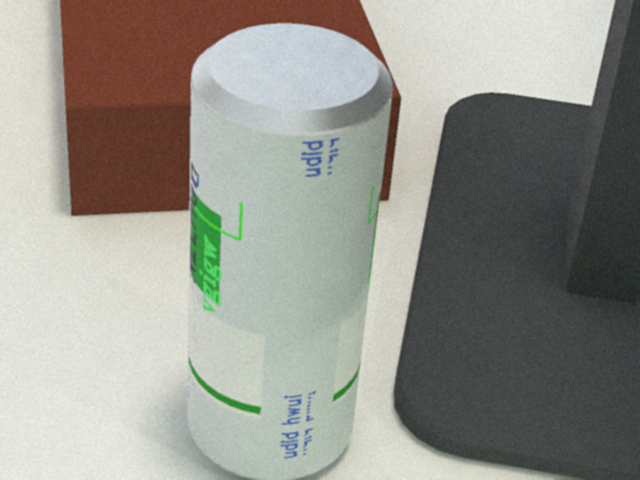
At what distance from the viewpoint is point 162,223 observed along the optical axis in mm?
512

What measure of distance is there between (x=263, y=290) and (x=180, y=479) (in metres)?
0.082

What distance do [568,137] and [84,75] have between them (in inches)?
8.06

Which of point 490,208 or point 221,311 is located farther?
point 490,208

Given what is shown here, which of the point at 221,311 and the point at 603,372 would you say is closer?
the point at 221,311

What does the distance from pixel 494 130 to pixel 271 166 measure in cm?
24.5

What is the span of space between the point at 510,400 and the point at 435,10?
291mm

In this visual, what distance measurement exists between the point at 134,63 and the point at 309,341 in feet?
0.591

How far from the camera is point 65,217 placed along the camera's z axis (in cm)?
51.1

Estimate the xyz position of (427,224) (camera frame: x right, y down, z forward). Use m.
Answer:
(0.041, -0.006, 0.508)

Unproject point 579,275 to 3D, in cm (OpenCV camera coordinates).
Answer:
(9.2, 1.3, 47.4)

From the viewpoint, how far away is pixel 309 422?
0.394 m

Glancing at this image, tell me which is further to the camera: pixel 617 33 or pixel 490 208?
pixel 490 208

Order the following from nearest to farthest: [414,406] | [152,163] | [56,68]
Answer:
[414,406]
[152,163]
[56,68]

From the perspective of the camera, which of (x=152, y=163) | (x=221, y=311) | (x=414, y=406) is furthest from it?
(x=152, y=163)

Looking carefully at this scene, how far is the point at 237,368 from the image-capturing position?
1.249 ft

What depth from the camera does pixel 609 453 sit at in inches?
16.40

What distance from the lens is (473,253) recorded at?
49.4 centimetres

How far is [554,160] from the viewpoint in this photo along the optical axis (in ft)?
1.800

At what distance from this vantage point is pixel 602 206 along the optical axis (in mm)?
455

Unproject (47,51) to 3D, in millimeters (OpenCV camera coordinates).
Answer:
(-125, -87, 611)

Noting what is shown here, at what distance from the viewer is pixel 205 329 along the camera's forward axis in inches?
15.03

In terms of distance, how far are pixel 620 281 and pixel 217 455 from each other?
0.161m
